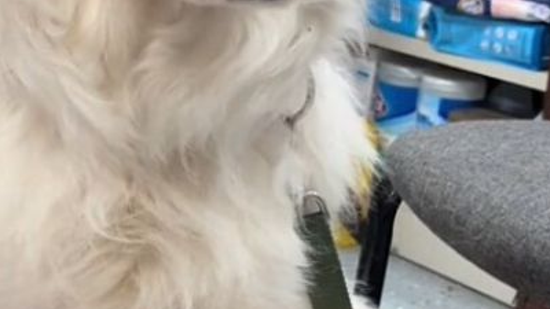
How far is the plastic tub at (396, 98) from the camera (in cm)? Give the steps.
Edge pixels: (391, 59), (382, 129)
Actual size ≈ 15.1 cm
Apparent size = √((391 − 382)² + (129 − 59)²) = 71 px
Focal length ≈ 1210 px
Distance from the camera = focal length × actual size ÷ apparent size = 1210 × 15.1 ÷ 71 = 257.3 cm
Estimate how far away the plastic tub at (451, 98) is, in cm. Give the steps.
Edge pixels: (417, 97), (485, 97)
Actual size ≈ 13.9 cm
Apparent size = 485 − 417 = 68 px
Distance from the camera = focal length × actual size ÷ apparent size = 1210 × 13.9 ÷ 68 = 247.3 cm
